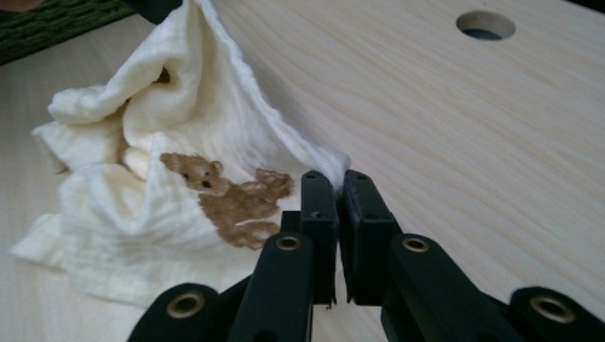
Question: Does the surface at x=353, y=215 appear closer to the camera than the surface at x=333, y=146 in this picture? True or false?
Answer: true

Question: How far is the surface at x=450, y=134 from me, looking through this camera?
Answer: Estimated at 21.0 cm.

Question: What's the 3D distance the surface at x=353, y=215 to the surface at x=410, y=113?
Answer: I get 16.9 cm.

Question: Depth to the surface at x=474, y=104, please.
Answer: Close to 22.3 cm.

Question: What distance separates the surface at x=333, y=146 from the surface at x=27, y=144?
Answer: I'd say 23.5 cm.

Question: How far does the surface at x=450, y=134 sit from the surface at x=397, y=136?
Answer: Roughly 3.5 cm.

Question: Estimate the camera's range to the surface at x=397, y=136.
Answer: 21.3 cm, roughly.

